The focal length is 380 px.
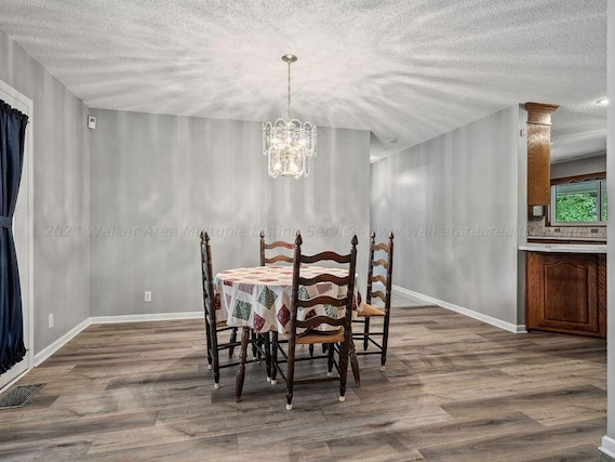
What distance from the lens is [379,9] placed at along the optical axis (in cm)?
233

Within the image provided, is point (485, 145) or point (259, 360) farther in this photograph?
point (485, 145)

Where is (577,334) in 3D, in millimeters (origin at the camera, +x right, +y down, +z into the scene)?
(2817, 1083, 3940)

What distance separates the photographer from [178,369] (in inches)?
116

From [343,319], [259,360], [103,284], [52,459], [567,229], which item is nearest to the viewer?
[52,459]

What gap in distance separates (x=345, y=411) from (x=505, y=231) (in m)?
3.05

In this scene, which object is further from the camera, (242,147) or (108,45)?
(242,147)

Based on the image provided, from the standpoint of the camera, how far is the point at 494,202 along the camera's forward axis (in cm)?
446

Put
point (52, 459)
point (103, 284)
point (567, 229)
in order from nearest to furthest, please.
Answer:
point (52, 459), point (103, 284), point (567, 229)

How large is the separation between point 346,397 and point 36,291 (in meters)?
2.58

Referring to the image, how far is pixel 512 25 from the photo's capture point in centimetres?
251

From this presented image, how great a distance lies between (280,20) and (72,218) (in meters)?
2.90

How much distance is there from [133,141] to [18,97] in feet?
5.60

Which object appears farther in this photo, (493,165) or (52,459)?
(493,165)

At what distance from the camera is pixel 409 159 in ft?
20.8

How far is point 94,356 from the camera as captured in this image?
10.6ft

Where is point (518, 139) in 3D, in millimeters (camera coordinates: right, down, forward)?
(2300, -1002, 4124)

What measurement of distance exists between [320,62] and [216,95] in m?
1.30

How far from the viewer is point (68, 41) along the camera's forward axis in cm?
274

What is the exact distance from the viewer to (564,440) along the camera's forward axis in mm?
2012

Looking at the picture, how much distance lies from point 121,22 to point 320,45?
1359mm

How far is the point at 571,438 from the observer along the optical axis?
6.67ft

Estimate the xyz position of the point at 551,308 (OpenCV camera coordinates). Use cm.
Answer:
(262, 84, 406)
